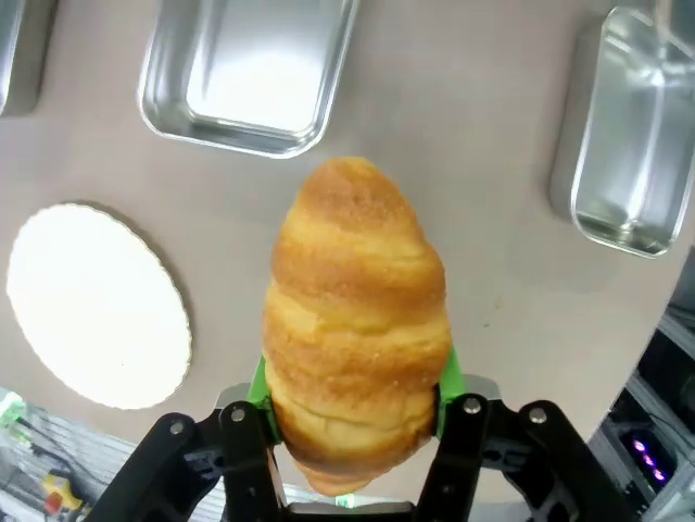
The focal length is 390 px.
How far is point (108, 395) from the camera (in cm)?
35.3
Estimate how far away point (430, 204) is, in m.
0.297
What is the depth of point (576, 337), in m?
0.342
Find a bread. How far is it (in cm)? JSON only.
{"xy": [357, 327], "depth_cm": 9.8}
